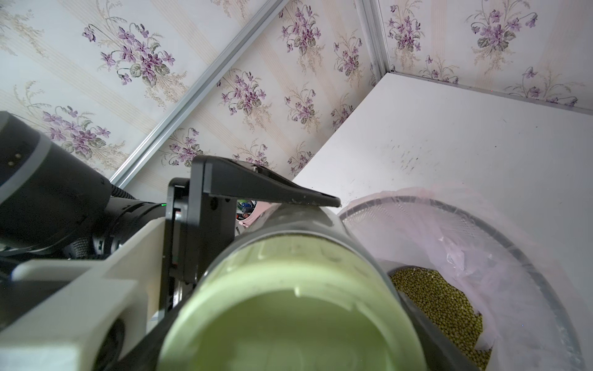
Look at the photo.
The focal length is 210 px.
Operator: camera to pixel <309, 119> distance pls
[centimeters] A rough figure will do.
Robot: It's 73 cm away.
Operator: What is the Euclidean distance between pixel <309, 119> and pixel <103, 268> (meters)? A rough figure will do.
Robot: 0.71 m or so.
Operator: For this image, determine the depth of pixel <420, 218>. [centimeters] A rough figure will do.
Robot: Somewhere near 24 cm.
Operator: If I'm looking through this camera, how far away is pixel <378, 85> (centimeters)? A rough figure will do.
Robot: About 73 cm from the camera.
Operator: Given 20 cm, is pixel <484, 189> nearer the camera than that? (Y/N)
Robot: N.
